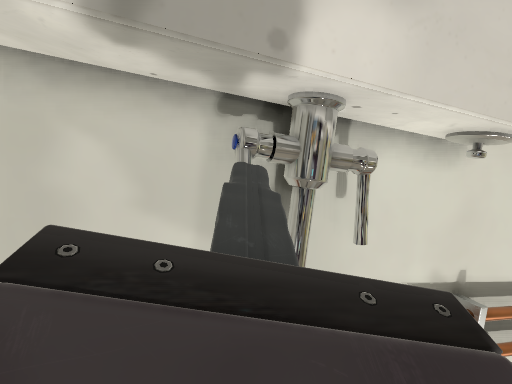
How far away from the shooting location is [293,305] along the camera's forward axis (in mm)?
65

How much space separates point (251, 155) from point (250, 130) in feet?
0.070

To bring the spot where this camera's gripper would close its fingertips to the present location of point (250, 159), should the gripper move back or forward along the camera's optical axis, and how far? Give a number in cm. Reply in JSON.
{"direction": "forward", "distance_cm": 5.4}

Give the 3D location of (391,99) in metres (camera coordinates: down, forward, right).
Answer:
(-0.077, 0.243, 0.113)

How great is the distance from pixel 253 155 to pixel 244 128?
2.4 centimetres

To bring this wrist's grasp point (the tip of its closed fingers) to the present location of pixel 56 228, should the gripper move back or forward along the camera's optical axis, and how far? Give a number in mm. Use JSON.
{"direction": "back", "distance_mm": 116}

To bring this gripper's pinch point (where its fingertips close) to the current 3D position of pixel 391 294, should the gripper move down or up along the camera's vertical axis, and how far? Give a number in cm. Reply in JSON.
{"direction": "down", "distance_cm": 3.4}

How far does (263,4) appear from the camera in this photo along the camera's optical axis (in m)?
0.180

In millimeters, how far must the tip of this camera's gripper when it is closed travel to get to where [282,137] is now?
86

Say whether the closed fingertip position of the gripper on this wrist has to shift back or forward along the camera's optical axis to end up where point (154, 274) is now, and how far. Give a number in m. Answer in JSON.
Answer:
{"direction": "back", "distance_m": 0.122}

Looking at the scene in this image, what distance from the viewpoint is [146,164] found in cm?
28.0

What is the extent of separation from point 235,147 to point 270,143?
0.030m

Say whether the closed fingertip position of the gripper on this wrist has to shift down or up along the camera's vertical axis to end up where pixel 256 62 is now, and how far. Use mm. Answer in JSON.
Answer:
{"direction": "up", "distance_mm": 81}

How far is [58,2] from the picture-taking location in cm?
14.8

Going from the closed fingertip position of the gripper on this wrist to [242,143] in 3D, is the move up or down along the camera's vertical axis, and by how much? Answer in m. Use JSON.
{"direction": "up", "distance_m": 0.033}

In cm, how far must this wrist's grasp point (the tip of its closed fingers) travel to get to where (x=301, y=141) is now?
9.4

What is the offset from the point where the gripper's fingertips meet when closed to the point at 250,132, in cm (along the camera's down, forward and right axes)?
(-4.3, 5.8, 0.1)

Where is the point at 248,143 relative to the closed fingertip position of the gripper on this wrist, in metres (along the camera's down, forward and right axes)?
(-0.033, 0.056, 0.000)

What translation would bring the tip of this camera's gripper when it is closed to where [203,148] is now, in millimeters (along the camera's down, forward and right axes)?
(-37, 110, -48)

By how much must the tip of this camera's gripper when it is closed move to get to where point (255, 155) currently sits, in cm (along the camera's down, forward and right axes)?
(-2.4, 6.4, 0.5)
